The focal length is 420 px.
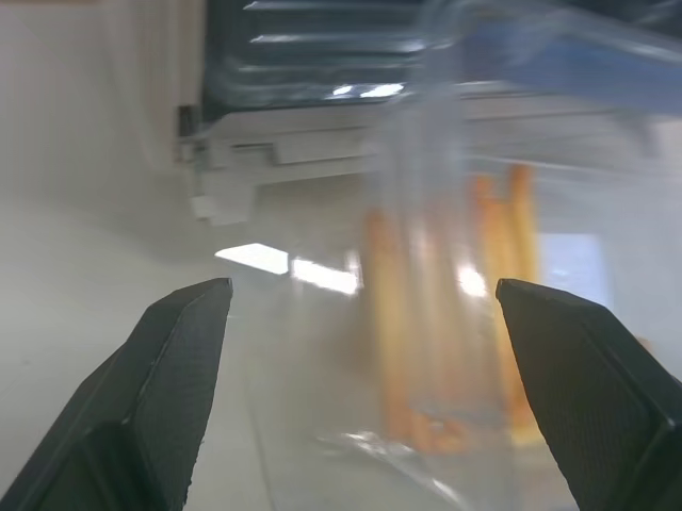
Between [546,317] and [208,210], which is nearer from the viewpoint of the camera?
[546,317]

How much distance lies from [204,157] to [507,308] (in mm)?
125

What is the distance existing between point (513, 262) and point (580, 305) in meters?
0.113

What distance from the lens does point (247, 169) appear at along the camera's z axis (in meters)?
0.168

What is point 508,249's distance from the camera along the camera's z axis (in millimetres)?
184

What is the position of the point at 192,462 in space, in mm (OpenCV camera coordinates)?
(-26, 36, 73)

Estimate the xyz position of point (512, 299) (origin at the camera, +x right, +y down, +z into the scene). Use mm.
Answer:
(40, 10, 97)

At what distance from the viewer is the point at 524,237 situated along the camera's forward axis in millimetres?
188

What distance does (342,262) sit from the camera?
0.175 meters

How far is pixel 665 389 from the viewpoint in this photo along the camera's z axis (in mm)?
58

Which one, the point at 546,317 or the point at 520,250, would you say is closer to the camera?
the point at 546,317

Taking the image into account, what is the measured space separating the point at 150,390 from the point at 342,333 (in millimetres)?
113

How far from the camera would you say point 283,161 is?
159mm

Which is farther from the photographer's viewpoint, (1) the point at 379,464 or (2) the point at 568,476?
(1) the point at 379,464

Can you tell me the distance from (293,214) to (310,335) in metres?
0.050

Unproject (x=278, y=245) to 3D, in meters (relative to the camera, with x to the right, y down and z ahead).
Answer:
(-0.025, -0.005, 0.170)

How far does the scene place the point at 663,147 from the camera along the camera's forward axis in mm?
235

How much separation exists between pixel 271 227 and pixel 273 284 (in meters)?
0.023

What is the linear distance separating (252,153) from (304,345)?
0.258 feet

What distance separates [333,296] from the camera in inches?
6.76

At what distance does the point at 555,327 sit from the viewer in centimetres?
7.7
